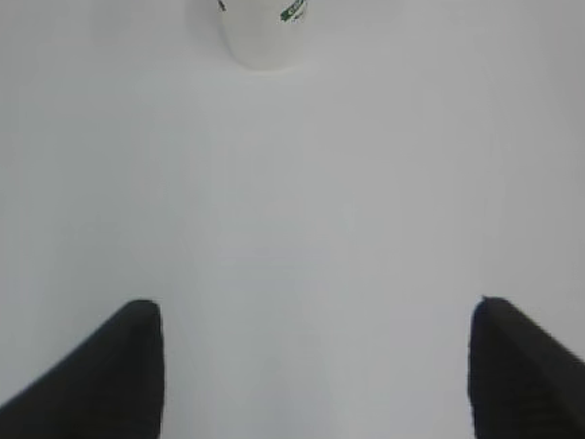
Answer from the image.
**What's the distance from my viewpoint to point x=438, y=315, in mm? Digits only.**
377

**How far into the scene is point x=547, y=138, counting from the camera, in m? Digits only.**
0.438

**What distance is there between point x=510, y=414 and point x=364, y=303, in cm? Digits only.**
28.3

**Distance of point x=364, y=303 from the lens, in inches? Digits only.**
15.1

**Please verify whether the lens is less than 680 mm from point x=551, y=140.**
Yes.

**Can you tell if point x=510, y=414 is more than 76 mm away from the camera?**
Yes.

